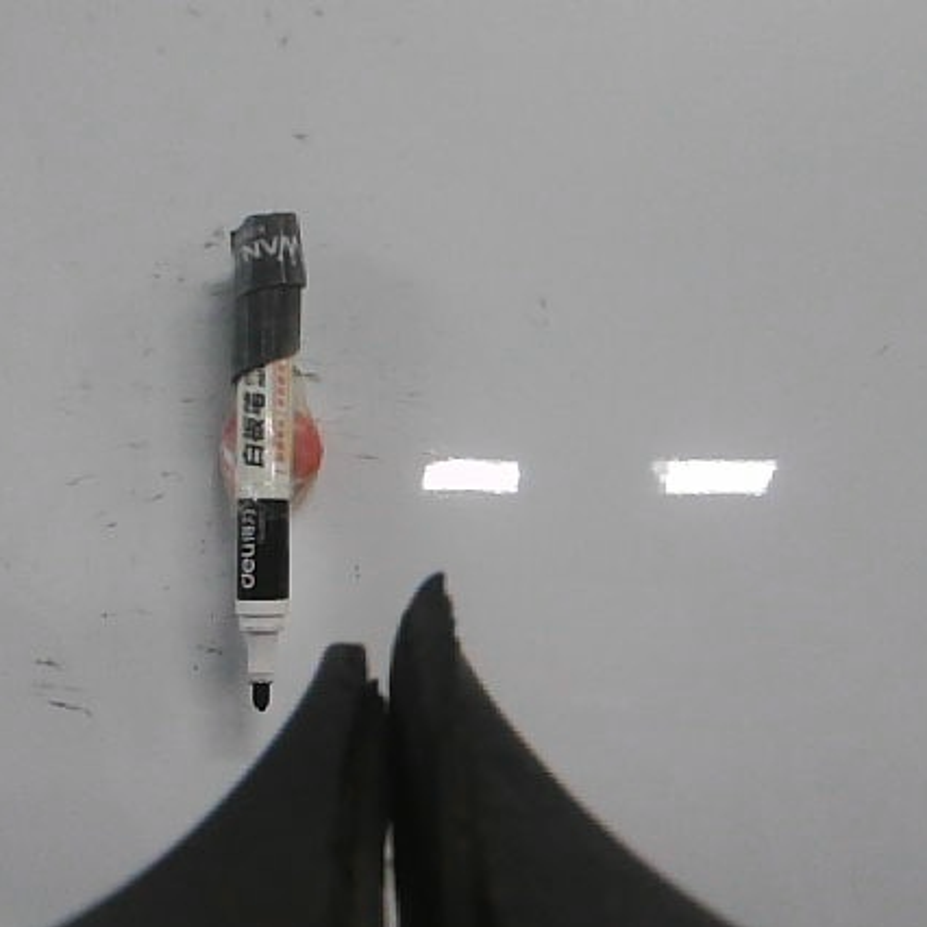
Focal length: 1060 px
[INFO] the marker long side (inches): 5
